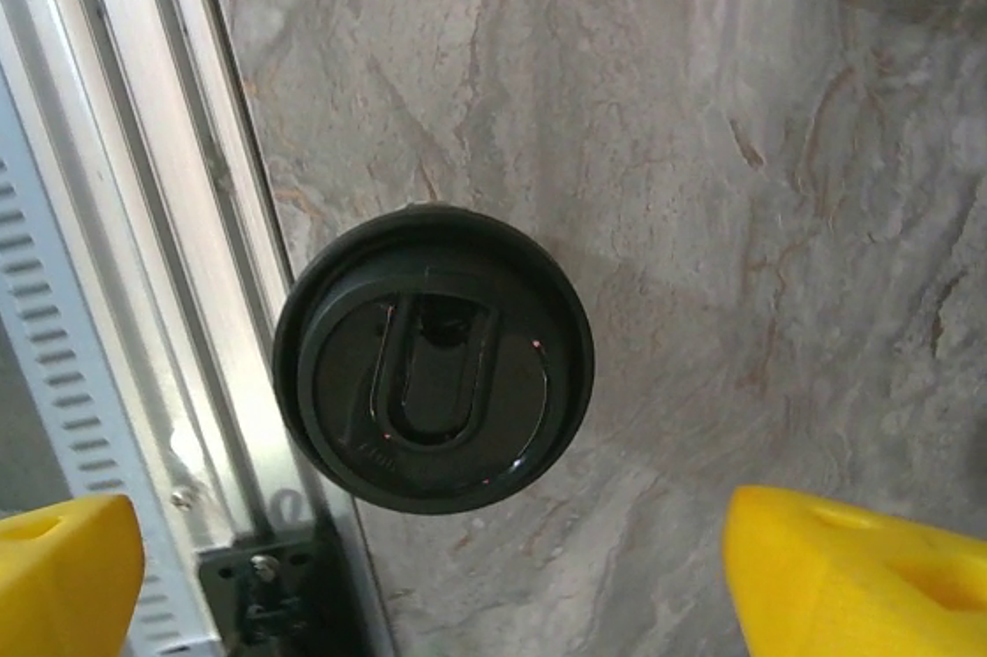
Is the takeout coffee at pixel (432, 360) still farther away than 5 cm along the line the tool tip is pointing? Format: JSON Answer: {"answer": true}
